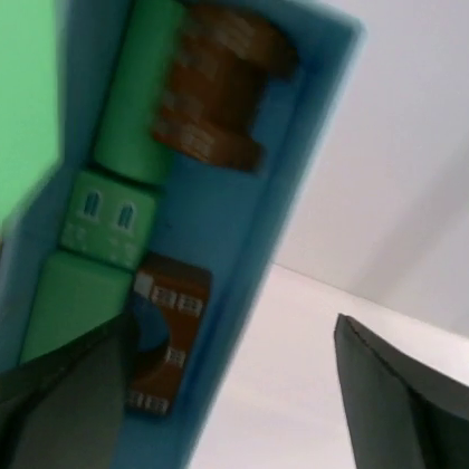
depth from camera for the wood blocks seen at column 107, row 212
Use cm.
Around 14.8 centimetres.
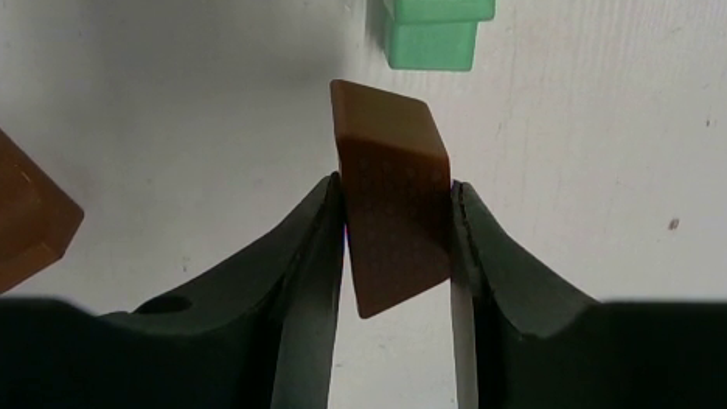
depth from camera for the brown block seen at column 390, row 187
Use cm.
Around 13.4 centimetres.
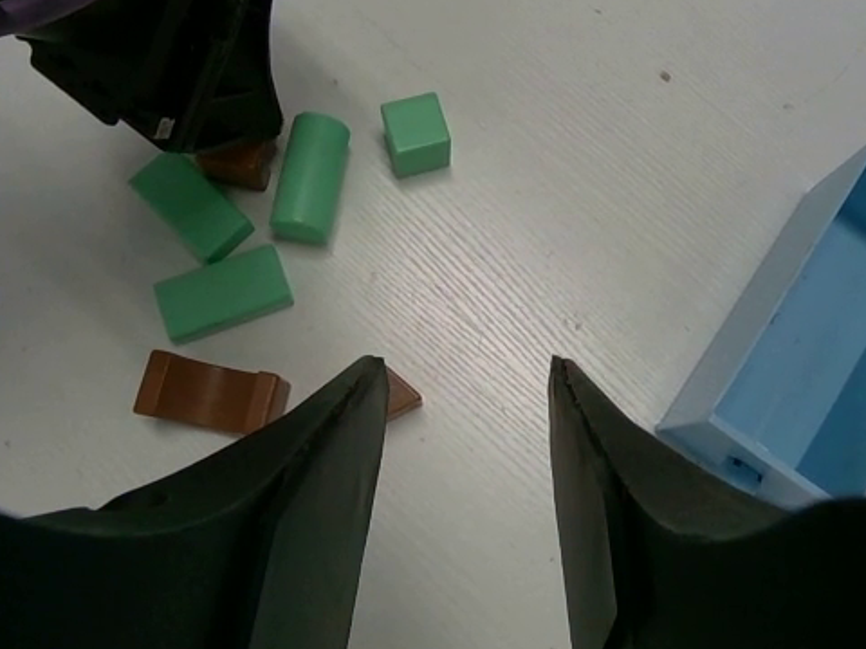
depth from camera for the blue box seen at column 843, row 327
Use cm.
Around 37.9 centimetres.
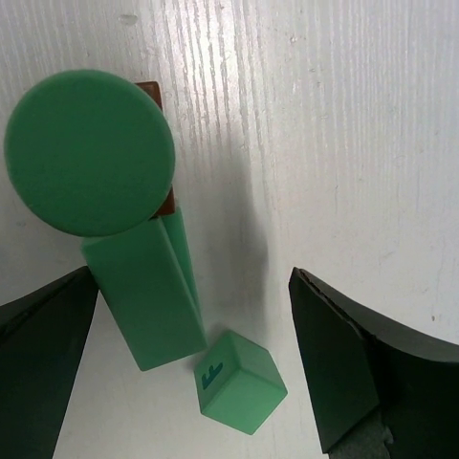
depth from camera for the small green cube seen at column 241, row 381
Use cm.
Around 16.2 centimetres.
